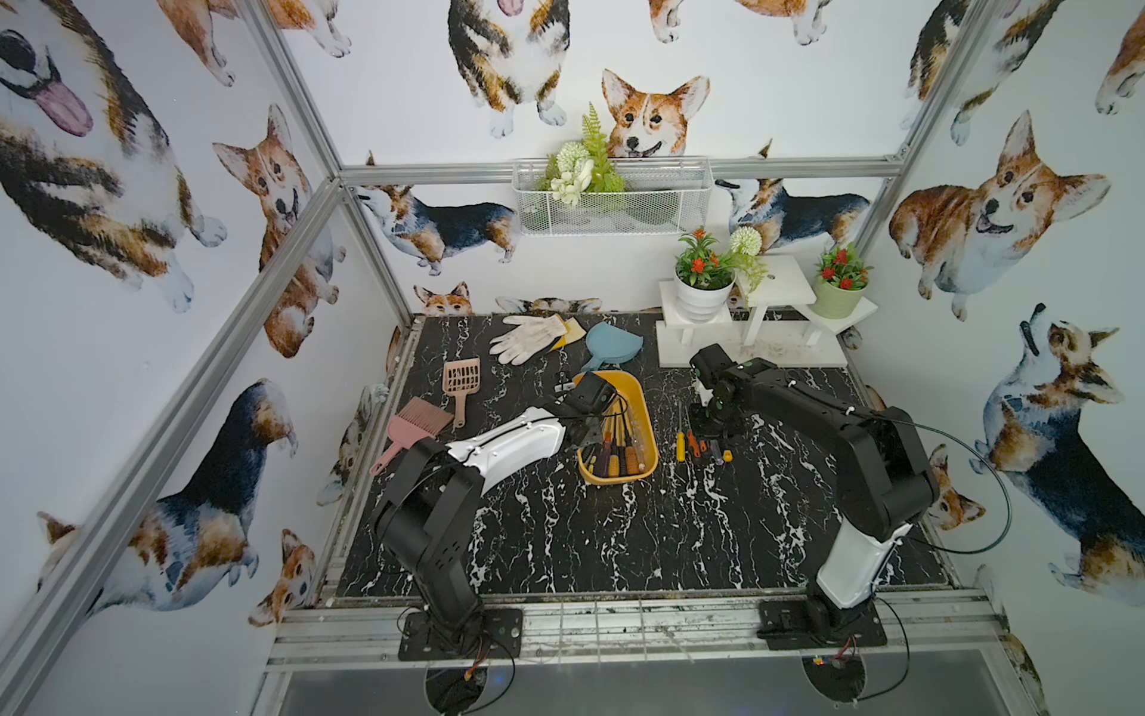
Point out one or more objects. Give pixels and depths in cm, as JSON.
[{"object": "green pot red flowers", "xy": [841, 279], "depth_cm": 93.5}, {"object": "white work glove", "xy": [516, 345], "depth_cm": 113.9}, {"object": "yellow cloth under glove", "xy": [574, 332], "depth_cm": 118.9}, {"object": "blue plastic dustpan", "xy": [609, 345], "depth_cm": 117.7}, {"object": "white hydrangea flower sprig", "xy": [746, 242], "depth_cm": 89.9}, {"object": "brown plastic slotted scoop", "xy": [459, 377], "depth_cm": 110.6}]
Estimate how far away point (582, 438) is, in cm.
70.0
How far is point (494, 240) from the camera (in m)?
1.098
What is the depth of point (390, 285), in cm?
115.0
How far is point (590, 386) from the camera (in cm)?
73.1
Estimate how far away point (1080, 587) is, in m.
0.630
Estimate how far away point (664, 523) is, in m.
0.875
